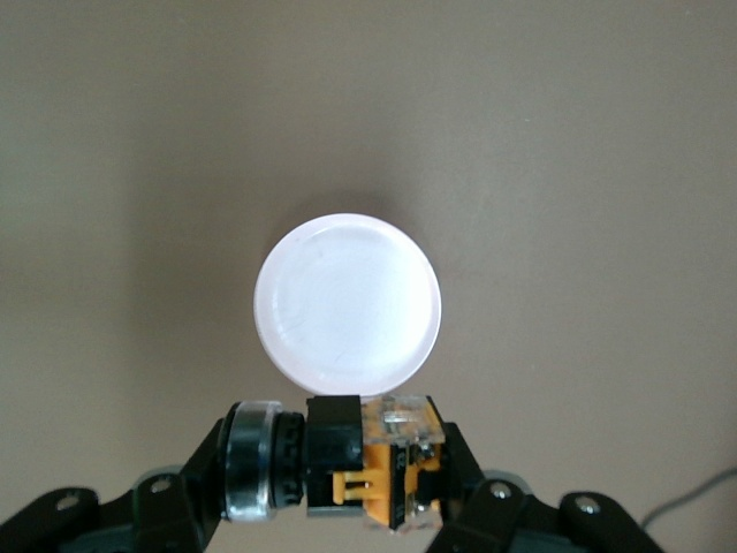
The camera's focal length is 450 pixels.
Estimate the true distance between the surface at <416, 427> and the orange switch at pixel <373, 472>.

19 millimetres

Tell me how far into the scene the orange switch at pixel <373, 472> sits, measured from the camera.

126 millimetres

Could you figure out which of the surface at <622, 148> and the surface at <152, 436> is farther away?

the surface at <152, 436>

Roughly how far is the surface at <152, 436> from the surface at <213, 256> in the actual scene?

220 millimetres

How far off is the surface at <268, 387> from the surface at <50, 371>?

255 millimetres

